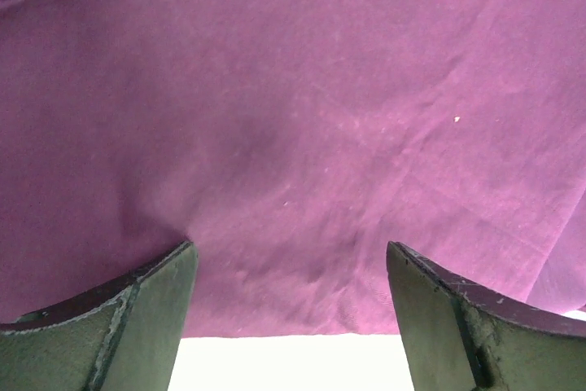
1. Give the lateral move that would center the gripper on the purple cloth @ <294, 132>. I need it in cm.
right by 0.2
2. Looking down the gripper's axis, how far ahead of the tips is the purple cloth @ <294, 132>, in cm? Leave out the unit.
4.8
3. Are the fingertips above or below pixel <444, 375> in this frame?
above
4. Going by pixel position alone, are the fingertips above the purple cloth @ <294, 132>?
no
